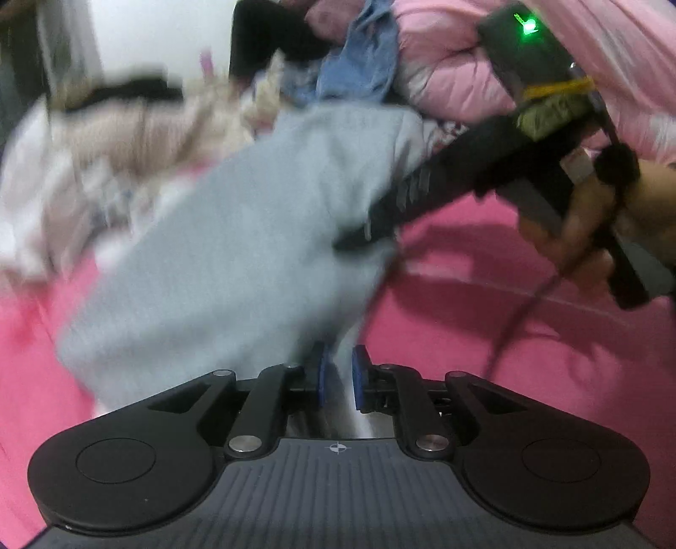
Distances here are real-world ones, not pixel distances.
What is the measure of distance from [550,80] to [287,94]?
476mm

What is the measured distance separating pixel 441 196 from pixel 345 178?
0.546 ft

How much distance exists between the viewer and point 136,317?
180 mm

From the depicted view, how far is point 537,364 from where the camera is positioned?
0.500 feet

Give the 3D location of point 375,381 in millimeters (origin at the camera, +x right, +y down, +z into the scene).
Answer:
(12, 33, 99)

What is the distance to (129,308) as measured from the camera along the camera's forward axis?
0.603 ft

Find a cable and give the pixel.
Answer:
[512,322]

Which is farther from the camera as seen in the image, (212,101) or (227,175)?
(212,101)

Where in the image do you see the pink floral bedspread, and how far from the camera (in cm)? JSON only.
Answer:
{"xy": [485, 338], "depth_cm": 17.2}

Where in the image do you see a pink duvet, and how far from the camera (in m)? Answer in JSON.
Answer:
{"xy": [464, 63], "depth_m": 0.381}

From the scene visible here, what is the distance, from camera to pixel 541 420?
0.199 ft

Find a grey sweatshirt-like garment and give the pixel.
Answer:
(237, 236)

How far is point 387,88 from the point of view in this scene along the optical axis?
0.421 m

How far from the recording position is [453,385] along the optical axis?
83 mm

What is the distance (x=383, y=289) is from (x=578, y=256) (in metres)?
0.123

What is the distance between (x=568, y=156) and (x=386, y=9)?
1.424 feet

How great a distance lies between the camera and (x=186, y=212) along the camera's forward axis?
0.829 feet

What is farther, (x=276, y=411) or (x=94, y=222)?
(x=94, y=222)

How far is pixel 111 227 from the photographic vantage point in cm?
33.5

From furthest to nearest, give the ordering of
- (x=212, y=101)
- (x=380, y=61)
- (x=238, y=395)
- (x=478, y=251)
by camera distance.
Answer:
(x=212, y=101) > (x=380, y=61) > (x=478, y=251) > (x=238, y=395)

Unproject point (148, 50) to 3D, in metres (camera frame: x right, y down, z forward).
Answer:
(-1.060, -1.265, 1.174)
